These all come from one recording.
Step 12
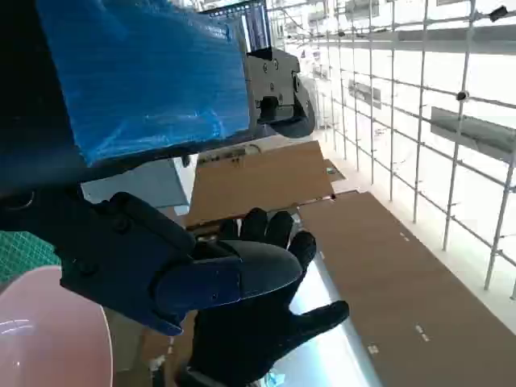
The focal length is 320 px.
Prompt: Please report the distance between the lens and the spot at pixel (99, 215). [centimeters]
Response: approximately 7.9 cm

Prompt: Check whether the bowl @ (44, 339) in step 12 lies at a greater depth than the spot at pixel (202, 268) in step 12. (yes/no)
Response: yes

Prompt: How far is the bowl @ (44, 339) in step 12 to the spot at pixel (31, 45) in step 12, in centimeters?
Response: approximately 36.1 cm

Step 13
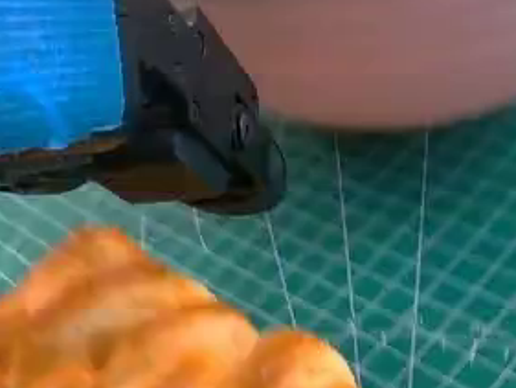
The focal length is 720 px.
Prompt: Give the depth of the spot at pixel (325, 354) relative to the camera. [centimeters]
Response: approximately 15.0 cm

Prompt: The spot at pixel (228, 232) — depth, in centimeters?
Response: approximately 23.7 cm

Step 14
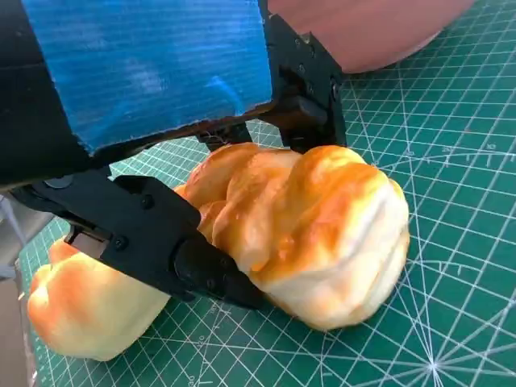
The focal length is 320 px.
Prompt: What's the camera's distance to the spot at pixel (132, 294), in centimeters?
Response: approximately 14.0 cm

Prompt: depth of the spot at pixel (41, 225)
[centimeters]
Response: approximately 30.8 cm

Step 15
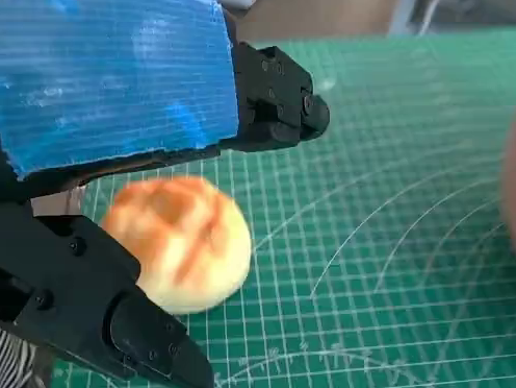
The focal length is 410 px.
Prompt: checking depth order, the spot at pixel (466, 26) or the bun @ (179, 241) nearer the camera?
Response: the bun @ (179, 241)

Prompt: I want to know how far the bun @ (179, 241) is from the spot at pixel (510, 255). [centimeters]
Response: approximately 19.5 cm

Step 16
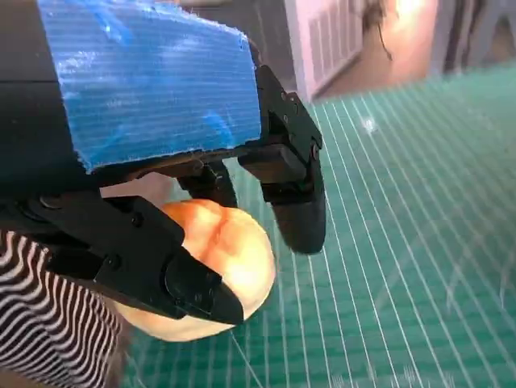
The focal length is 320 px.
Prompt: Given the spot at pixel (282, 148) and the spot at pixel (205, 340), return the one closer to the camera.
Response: the spot at pixel (282, 148)

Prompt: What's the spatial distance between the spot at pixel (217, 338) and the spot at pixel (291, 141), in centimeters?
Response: approximately 20.5 cm

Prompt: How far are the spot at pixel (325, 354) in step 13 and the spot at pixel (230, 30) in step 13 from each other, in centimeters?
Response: approximately 8.6 cm

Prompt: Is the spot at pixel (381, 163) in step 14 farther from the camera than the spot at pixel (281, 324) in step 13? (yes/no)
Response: no

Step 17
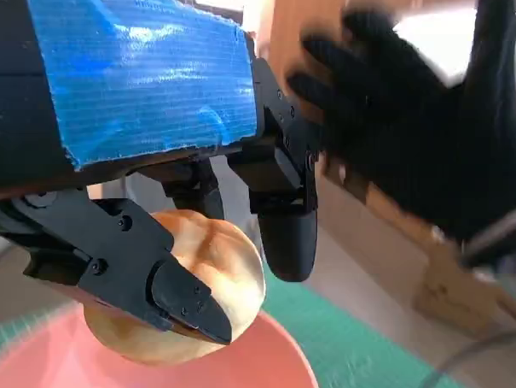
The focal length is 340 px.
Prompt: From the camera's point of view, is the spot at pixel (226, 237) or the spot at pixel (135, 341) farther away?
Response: the spot at pixel (226, 237)

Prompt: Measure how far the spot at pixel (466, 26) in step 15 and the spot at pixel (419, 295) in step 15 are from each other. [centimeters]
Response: approximately 97.9 cm

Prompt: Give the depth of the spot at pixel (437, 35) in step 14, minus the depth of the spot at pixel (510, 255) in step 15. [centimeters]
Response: -5.4 cm

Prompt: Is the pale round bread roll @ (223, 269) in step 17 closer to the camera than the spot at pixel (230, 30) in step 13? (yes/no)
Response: yes

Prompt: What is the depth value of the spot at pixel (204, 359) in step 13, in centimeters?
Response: approximately 15.0 cm

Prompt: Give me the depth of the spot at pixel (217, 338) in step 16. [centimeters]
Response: approximately 24.4 cm

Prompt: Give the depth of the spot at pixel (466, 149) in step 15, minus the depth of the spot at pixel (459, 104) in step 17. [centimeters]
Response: 12.6 cm

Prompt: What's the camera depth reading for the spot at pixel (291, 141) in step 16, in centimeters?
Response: approximately 8.5 cm

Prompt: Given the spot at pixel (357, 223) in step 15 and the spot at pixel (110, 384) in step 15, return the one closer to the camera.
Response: the spot at pixel (110, 384) in step 15

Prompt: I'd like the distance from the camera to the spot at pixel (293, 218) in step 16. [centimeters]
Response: approximately 11.4 cm

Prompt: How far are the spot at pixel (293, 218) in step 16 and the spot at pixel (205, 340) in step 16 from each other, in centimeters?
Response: approximately 17.4 cm

